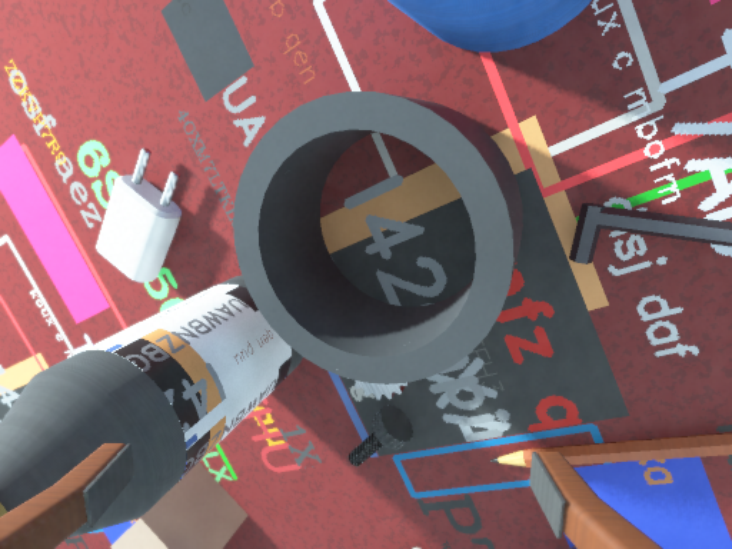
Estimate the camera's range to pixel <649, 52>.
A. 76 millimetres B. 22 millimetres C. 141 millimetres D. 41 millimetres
C
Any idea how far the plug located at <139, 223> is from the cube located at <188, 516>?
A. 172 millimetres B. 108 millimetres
A
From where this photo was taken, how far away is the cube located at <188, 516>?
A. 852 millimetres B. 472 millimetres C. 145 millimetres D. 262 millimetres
D
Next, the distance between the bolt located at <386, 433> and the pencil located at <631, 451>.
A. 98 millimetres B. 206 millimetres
A
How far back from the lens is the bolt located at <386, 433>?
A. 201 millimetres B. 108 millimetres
A
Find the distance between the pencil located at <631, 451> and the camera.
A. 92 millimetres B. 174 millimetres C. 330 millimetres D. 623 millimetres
B
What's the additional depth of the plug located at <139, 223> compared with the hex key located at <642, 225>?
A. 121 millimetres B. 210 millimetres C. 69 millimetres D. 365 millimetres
C
